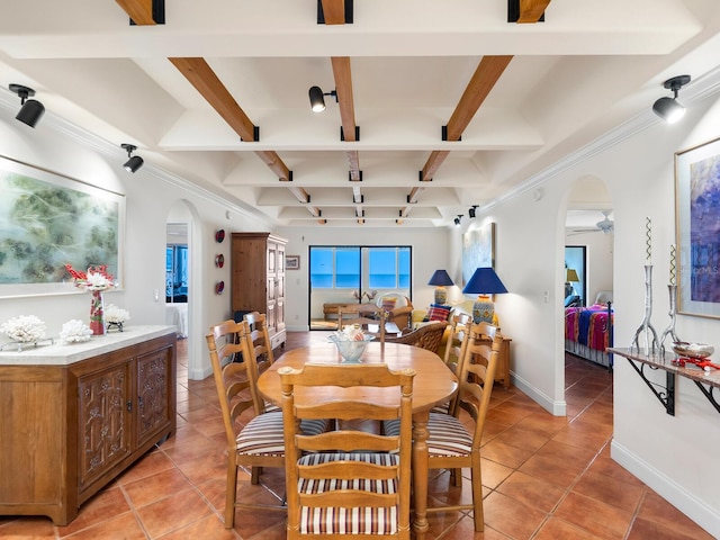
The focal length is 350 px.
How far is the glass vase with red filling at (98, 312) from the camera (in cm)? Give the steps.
Edges: (95, 290), (97, 335)
True span ≈ 31.1 cm
Span in the image = √((97 - 95)² + (335 - 290)²) = 45 px
Depth = focal length · true span / span in the image = 350 · 31.1 / 45 = 241.9 cm
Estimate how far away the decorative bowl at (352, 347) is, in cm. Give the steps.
Edges: (330, 339), (369, 340)
True span ≈ 24.8 cm
Span in the image = √((369 - 330)² + (340 - 339)²) = 39 px
Depth = focal length · true span / span in the image = 350 · 24.8 / 39 = 222.6 cm
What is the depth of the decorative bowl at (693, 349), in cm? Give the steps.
Edges: (672, 348), (713, 352)
True span ≈ 21.0 cm
Span in the image = √((713 - 672)² + (352 - 348)²) = 41 px
Depth = focal length · true span / span in the image = 350 · 21.0 / 41 = 179.3 cm
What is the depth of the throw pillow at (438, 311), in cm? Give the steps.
Edges: (428, 312), (450, 312)
True span ≈ 34.8 cm
Span in the image = 450 - 428 = 22 px
Depth = focal length · true span / span in the image = 350 · 34.8 / 22 = 553.6 cm
